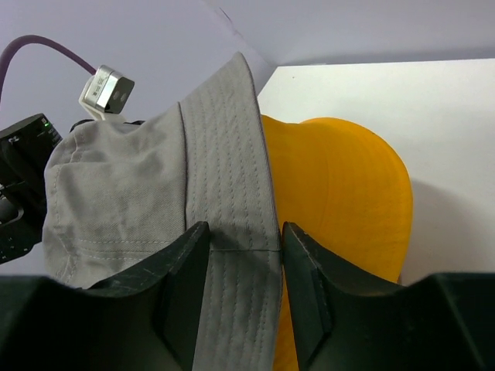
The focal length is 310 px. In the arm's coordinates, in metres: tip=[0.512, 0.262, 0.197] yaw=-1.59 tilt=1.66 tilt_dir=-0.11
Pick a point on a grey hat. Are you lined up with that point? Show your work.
Grey hat: pixel (129, 185)
Where the gripper would land, going straight down: (239, 222)
Gap right in the picture ≈ -0.034 m
Gap up in the picture ≈ 0.018 m
Picture right, in the arm's axes = (cos(yaw), sin(yaw)) = (cos(-1.59), sin(-1.59)) = (-0.019, -1.000)
Picture up, in the arm's axes = (-sin(yaw), cos(yaw)) = (1.000, -0.019)
Move = gap right × picture right + gap up × picture up = -0.034 × (-0.019, -1.000) + 0.018 × (1.000, -0.019) = (0.019, 0.034) m
Goal = tip + move = (0.512, 0.262) + (0.019, 0.034) = (0.531, 0.296) m
Length of the move = √(0.019² + 0.034²) = 0.039 m
Lined up (within 0.02 m)? 0.039 ≥ 0.02, so no
